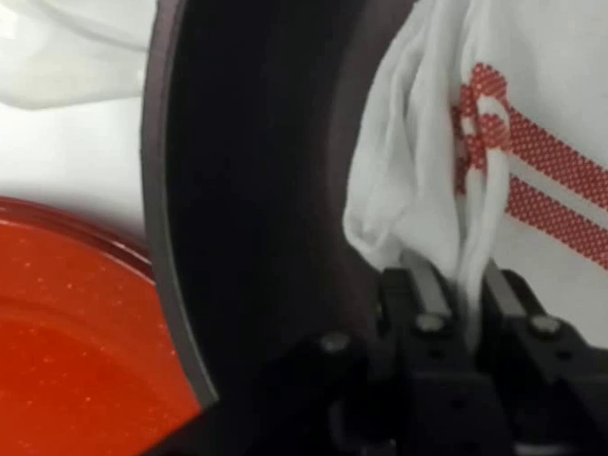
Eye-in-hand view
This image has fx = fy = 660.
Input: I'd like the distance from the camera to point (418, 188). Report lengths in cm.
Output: Around 15.9 centimeters.
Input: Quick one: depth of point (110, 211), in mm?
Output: Around 251 millimeters.
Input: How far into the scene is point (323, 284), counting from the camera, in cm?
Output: Around 23.0 centimeters.
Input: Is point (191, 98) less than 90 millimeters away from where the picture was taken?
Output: No.
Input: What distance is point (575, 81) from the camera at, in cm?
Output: Around 17.0 centimeters.
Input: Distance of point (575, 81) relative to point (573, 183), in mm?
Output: Around 27 millimeters.
